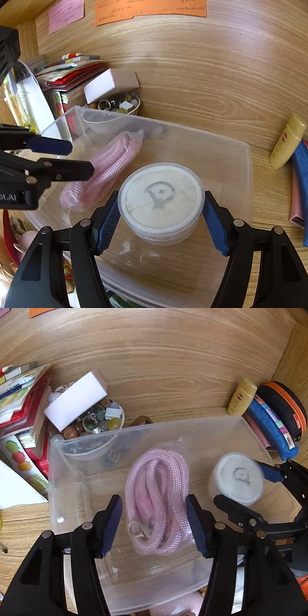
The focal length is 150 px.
[INFO] depth reading for the point at <129, 266>: 0.12 m
[INFO] spatial distance the round white container at <161, 201> to the point at <70, 67>: 0.25 m
[INFO] nearest pick (the wooden bench at <210, 83>, the round white container at <161, 201>): The round white container
[INFO] the point at <209, 201> observed depth: 0.09 m
[INFO] farther of the point at <87, 61> and the point at <163, 185>: The point at <87, 61>
[INFO] depth at the point at <70, 67>: 0.18 m
